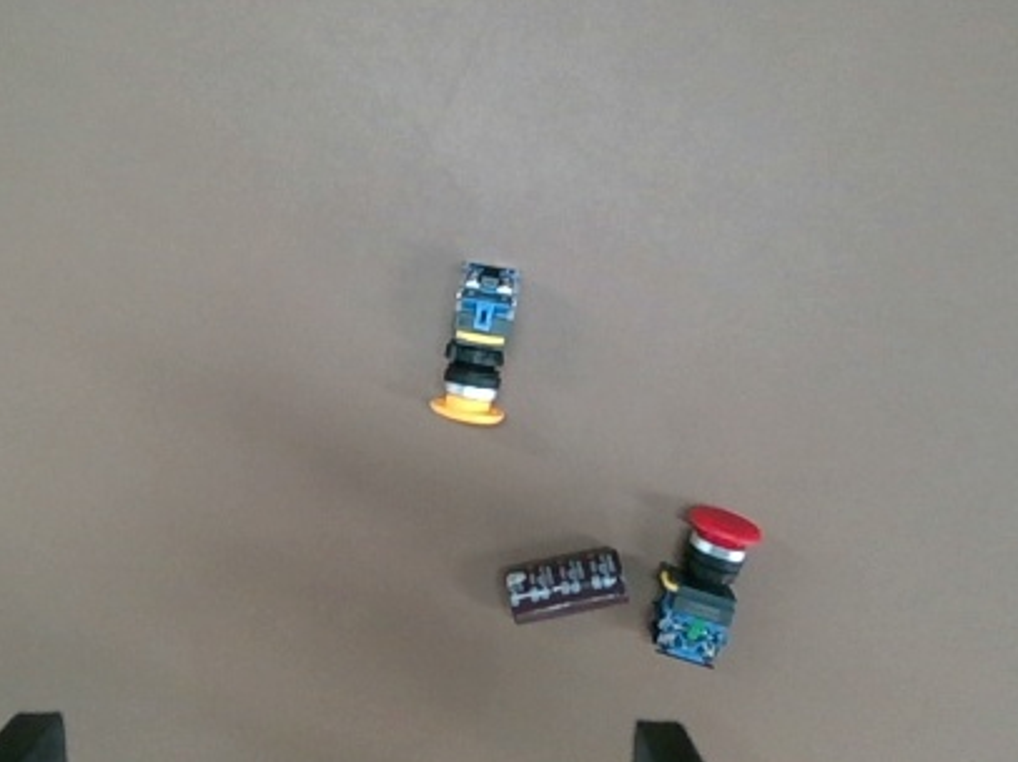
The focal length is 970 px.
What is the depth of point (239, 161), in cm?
51.1
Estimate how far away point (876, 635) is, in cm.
52.4
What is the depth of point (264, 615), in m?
0.544
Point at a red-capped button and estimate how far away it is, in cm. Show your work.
Position in the image: (713, 525)
Edges: (688, 514), (758, 542)
Apparent size = √((758 - 688)² + (542 - 514)²) = 75 px
Actual size ≈ 3.7 cm
Distance = focal length × actual size / apparent size = 970 × 3.7 / 75 = 47.9 cm
